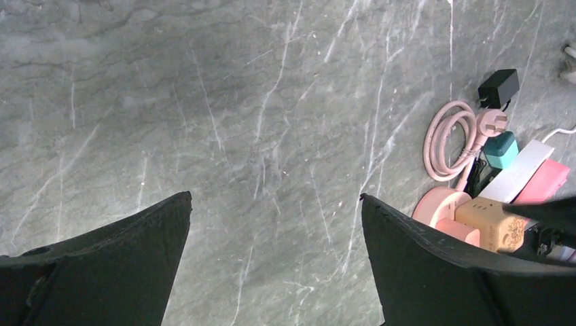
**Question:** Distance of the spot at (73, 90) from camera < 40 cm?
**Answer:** Yes.

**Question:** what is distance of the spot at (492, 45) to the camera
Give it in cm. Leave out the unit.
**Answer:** 40.4

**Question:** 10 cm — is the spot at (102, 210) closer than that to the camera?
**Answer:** No.

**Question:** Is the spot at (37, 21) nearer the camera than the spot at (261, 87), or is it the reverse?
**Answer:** spot at (37, 21)

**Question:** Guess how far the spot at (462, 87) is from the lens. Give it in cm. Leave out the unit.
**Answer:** 39.4

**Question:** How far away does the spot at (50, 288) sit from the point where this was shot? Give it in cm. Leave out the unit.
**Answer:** 6.1

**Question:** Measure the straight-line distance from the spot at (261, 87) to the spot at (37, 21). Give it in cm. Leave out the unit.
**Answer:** 15.9

